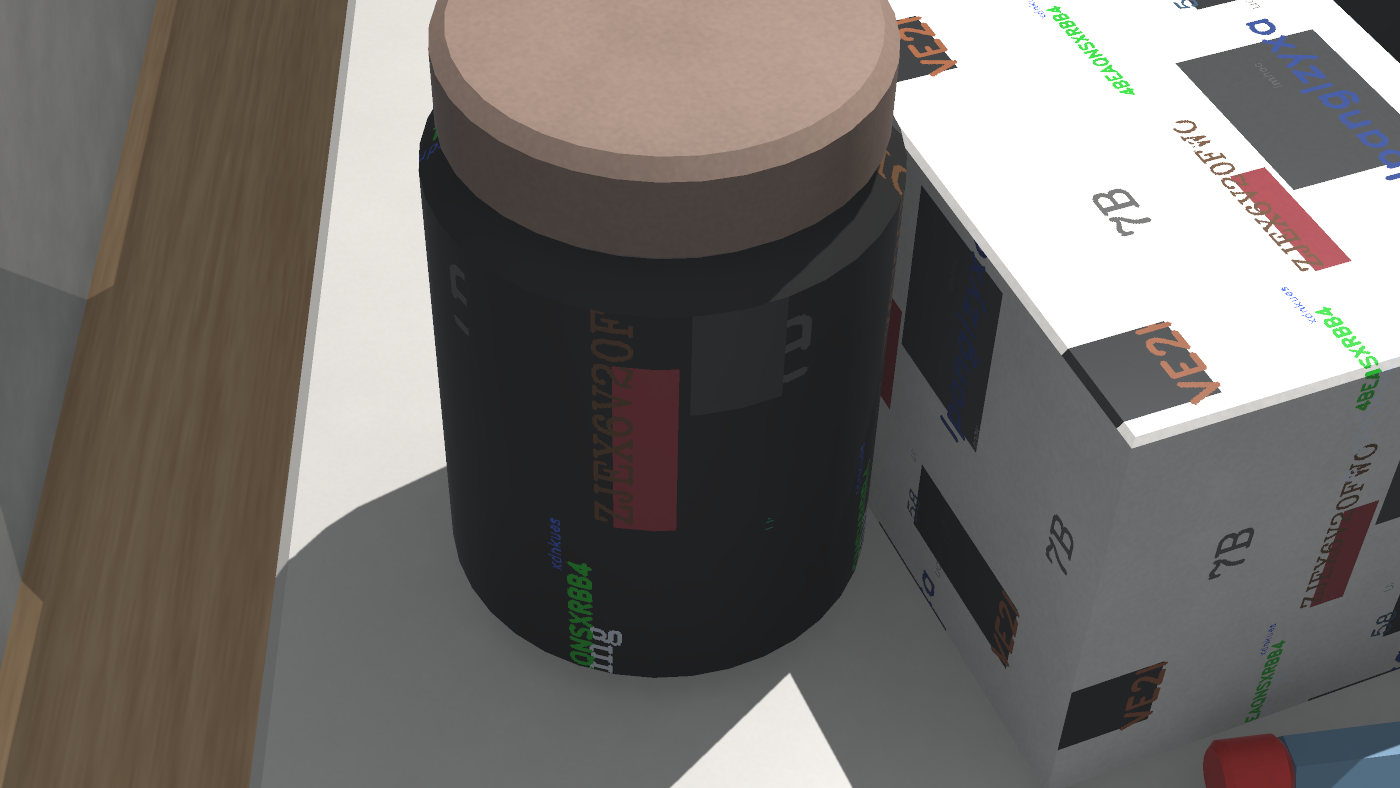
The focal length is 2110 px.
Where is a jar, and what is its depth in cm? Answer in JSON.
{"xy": [661, 313], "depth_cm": 24.1}
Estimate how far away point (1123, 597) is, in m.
0.257
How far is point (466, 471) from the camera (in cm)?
28.1
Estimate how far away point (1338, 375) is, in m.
0.243
